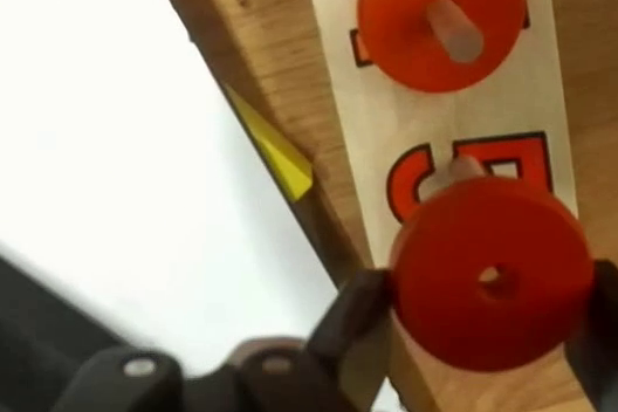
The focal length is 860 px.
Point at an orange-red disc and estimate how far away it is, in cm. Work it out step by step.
Pixel: (465, 325)
Opposite edges: (391, 265), (593, 284)
Size in pixels = √((593 − 391)² + (284 − 265)²) = 203 px
Physical size ≈ 3.6 cm
Distance from the camera = focal length × physical size / size in pixels = 860 × 3.6 / 203 = 15.3 cm
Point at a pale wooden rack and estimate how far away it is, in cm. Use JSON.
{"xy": [390, 108], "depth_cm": 20.5}
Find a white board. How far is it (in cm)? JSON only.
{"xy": [61, 151], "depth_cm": 19.5}
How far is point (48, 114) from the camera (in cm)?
19.1
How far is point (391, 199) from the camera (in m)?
0.215
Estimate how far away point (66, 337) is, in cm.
20.4
